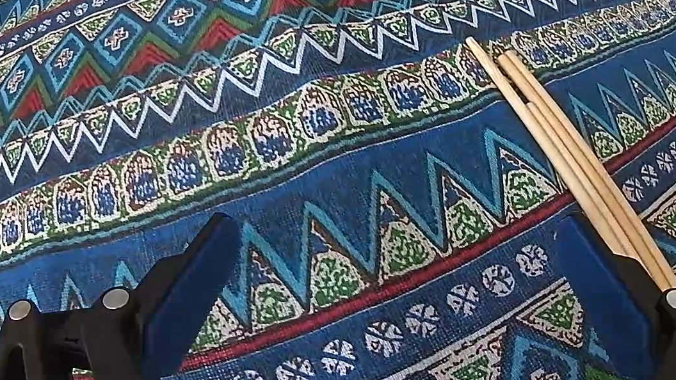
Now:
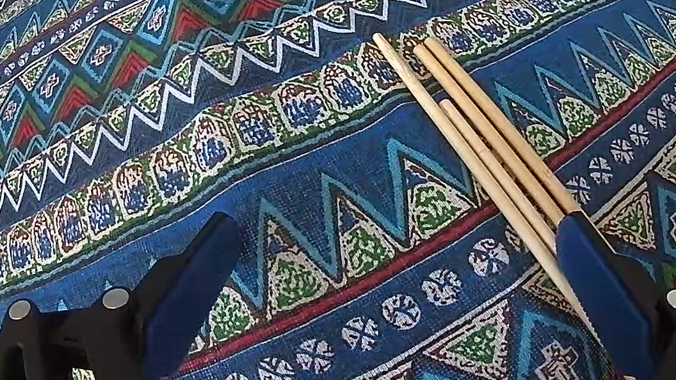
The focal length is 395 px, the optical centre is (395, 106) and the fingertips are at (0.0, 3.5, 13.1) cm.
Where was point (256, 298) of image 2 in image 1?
[367, 263]
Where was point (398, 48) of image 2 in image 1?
[488, 53]
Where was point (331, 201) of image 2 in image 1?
[436, 178]
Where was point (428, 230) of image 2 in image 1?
[520, 210]
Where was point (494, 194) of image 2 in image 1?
[572, 185]
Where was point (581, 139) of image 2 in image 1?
[634, 148]
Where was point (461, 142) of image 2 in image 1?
[545, 138]
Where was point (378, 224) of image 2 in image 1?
[478, 202]
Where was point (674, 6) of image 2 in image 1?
out of view
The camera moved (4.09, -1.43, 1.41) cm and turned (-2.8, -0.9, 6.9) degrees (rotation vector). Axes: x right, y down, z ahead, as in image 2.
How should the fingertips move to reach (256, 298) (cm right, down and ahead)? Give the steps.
In image 1: (367, 263)
Lens distortion: too large to triangulate
Depth by eye ≈ 10.6 cm
Right of the camera ≈ -4.3 cm
Down from the camera ≈ 5.9 cm
From the fingertips = (right, down, depth) − fingertips = (-4.3, 5.9, 10.6) − (0.0, 3.5, 13.1) = (-4.3, 2.4, -2.5) cm
Between the fingers? maybe
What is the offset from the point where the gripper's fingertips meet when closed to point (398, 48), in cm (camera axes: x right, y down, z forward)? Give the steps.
In image 1: (488, 53)
Lens distortion: small
Without the rotation = (488, 53) rotated by (2.8, 0.9, -6.9) degrees = (487, 22)
Disparity in x = 487 − 398 = 89 px
Pixels from centre = 487 − 395 = 92 px
Depth = (focal length × move right − pixels from centre × move ahead) ÷ disparity = (395 × 4.09 − 92 × 1.41) ÷ 89 = (1615.55 − 129.72) ÷ 89 = 1485.83 ÷ 89 = 16.7 cm
Right of the camera = (x − centre x) × depth ÷ focal length = (398 − 395) × 16.7 ÷ 395 = 0.1 cm
Down from the camera = (y − centre y) × depth ÷ focal length = (48 − 106) × 16.7 ÷ 395 = -2.5 cm
From the fingertips = (right, down, depth) − fingertips = (0.1, -2.5, 16.7) − (0.0, 3.5, 13.1) = (0.1, -6.0, 3.6) cm
Between the fingers? no
